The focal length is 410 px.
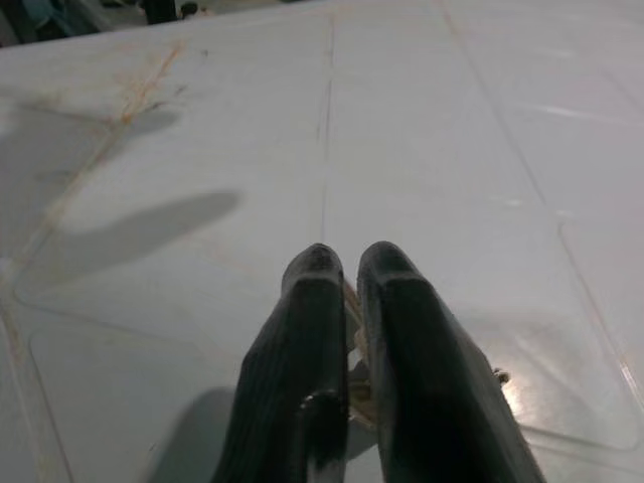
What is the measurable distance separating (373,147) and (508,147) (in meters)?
0.074

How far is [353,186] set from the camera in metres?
0.185

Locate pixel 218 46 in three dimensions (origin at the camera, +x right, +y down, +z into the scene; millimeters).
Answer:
(-69, -127, 279)

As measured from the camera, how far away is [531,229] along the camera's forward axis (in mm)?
176

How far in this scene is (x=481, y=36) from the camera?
1.070 feet

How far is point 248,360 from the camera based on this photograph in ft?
0.226

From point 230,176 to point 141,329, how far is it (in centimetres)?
7.9

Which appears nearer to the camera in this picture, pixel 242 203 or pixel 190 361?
pixel 190 361

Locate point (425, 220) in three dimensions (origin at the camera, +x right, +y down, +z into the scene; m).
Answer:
(0.044, -0.006, 0.174)

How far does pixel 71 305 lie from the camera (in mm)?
135

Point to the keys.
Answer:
(352, 337)

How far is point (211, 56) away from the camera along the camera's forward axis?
0.879ft

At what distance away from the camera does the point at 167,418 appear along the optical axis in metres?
0.111

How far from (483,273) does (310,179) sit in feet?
0.272

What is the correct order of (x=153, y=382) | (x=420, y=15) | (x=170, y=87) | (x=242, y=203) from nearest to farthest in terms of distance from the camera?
(x=153, y=382)
(x=242, y=203)
(x=170, y=87)
(x=420, y=15)

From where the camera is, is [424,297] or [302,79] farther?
[302,79]

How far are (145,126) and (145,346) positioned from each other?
0.131 metres

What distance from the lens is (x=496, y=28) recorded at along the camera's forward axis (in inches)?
13.45
